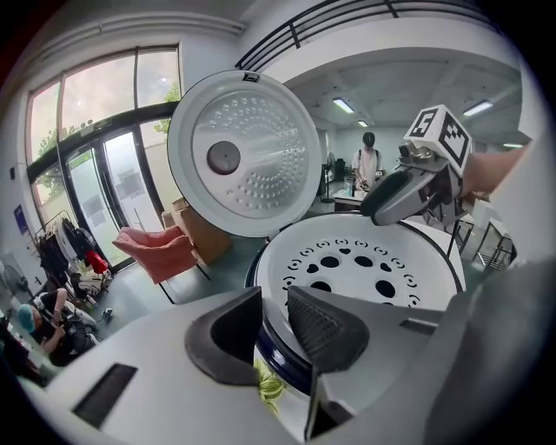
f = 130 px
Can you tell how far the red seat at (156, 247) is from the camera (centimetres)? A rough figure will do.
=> 110cm
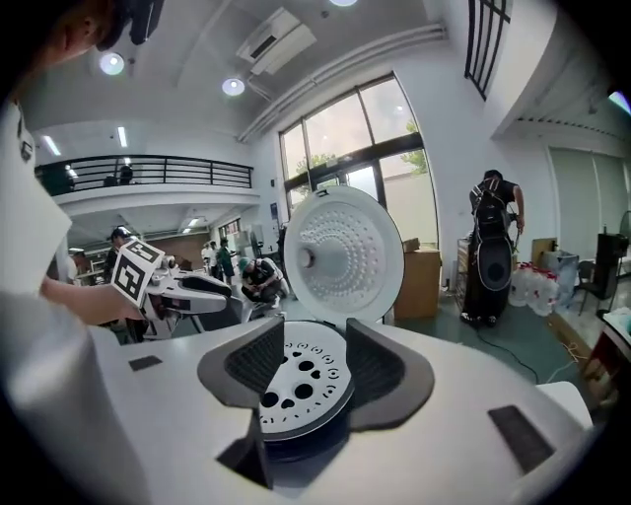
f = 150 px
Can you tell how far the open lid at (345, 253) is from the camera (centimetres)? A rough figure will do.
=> 26cm
